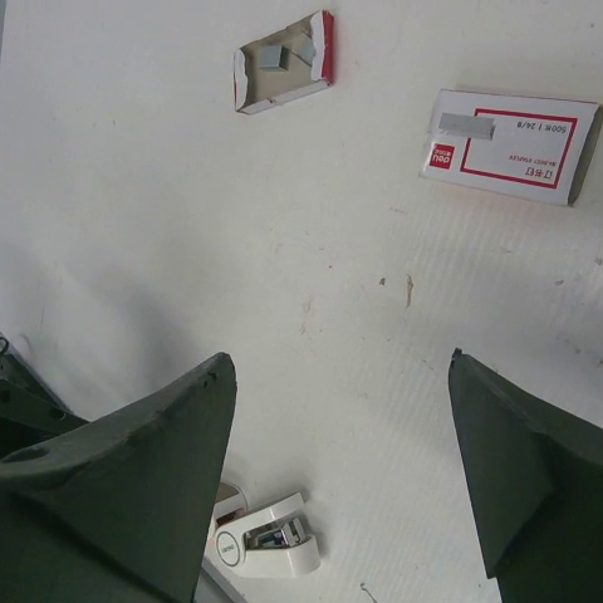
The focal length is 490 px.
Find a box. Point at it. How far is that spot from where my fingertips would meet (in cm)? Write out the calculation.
Where the fingertips would meet: at (342, 363), depth ≈ 14.9 cm
Box: at (525, 147), depth ≈ 19.4 cm
Forward = object depth − fingertip depth = 19.4 − 14.9 = 4.5 cm
Right of the fingertips ≈ 7.3 cm
Down from the fingertips ≈ -8.1 cm
Distance = √(forward² + right² + down²) = √(4.5² + 7.3² + (-8.1)²) = 11.8 cm
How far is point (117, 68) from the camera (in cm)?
40.8
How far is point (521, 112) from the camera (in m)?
0.20
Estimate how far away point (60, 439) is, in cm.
8.1
